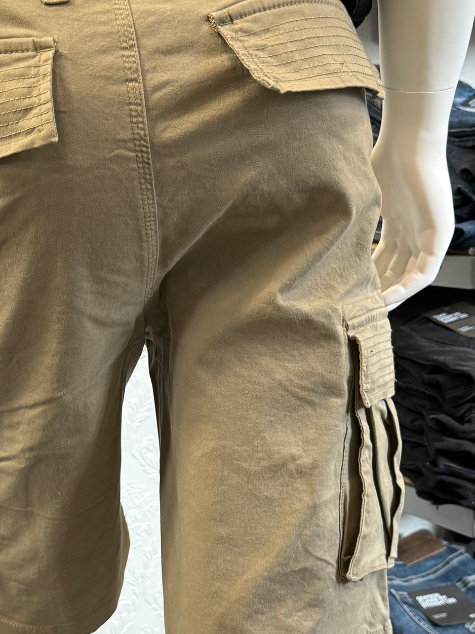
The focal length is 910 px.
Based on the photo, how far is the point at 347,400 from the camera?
62 centimetres

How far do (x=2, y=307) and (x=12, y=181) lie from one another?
8 cm

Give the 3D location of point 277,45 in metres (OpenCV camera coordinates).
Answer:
(0.02, -0.16, 0.56)

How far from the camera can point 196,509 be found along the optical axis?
0.62 m

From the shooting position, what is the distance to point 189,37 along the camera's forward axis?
0.54 meters

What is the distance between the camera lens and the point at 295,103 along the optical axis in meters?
0.57

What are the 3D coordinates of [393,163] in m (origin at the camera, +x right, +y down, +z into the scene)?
(0.13, -0.13, 0.77)

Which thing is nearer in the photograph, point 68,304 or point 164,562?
point 68,304

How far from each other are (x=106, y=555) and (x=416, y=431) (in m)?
0.71

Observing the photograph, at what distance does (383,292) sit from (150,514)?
623 millimetres

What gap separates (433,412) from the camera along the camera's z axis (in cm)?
127

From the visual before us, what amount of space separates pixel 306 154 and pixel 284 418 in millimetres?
169

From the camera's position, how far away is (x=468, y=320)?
137 centimetres

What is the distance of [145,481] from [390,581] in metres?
0.52

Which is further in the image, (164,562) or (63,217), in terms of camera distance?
(164,562)

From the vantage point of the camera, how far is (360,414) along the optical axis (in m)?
0.62

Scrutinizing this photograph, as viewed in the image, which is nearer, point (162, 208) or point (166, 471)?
point (162, 208)

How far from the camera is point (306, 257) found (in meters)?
0.59

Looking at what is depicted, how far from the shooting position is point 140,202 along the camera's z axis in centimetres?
56

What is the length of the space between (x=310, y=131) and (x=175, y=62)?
94mm

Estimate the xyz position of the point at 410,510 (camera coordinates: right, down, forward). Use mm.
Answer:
(248, 278, 1309)
